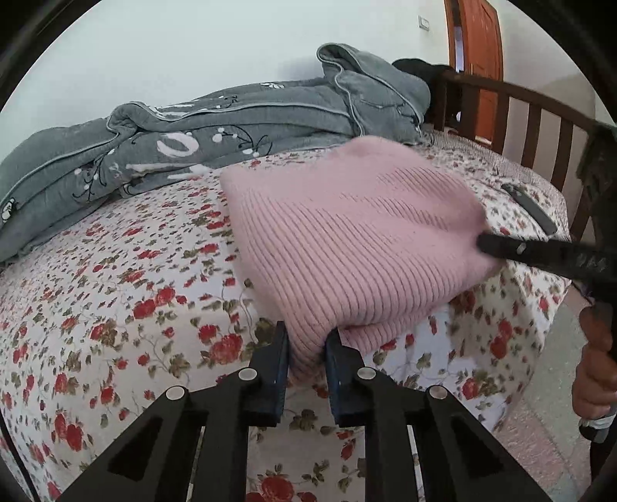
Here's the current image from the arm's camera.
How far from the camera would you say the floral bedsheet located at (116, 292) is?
17.4 cm

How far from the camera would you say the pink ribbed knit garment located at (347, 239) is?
13.0 cm

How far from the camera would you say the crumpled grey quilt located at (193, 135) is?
42.7 cm

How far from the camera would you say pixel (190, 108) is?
48.1 cm

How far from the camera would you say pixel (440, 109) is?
61.0 cm

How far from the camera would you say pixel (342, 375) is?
7.6 cm

